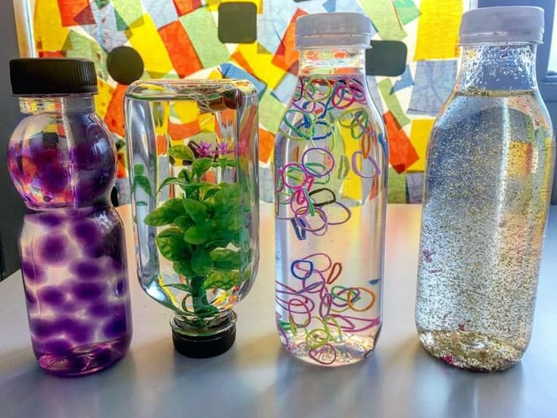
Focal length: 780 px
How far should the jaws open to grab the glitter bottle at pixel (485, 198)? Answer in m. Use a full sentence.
A grasp on the glitter bottle at pixel (485, 198) requires a jaw opening of about 0.062 metres.
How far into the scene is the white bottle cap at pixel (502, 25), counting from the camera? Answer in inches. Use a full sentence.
The distance from the camera to the white bottle cap at pixel (502, 25) is 14.1 inches.
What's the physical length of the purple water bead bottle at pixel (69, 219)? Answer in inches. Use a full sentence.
From one end to the other, the purple water bead bottle at pixel (69, 219) is roughly 6.2 inches.
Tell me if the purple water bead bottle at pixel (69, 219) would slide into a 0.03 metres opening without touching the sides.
no
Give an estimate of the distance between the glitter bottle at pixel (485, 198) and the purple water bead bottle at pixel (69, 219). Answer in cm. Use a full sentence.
The vector from the glitter bottle at pixel (485, 198) to the purple water bead bottle at pixel (69, 219) has a length of 20.7 centimetres.
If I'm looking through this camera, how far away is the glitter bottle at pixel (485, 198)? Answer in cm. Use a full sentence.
Along the camera's viewing axis, the glitter bottle at pixel (485, 198) is 38.3 centimetres out.
